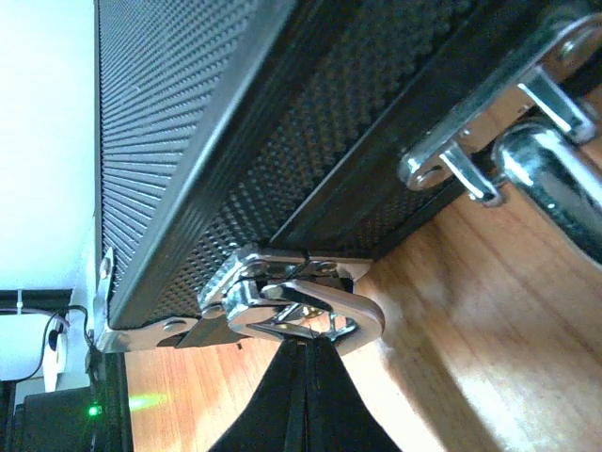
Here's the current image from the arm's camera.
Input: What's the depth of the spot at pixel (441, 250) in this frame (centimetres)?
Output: Maybe 9.4 cm.
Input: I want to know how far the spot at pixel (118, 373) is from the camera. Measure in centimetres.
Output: It's about 33.0 cm away.
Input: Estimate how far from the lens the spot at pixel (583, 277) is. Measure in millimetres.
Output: The depth is 70 mm.
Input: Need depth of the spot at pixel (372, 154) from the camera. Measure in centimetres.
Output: Approximately 6.9 cm.
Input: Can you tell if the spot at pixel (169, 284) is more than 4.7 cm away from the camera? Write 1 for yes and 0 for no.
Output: 1
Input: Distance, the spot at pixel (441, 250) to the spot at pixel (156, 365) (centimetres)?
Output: That's roughly 22.7 cm.
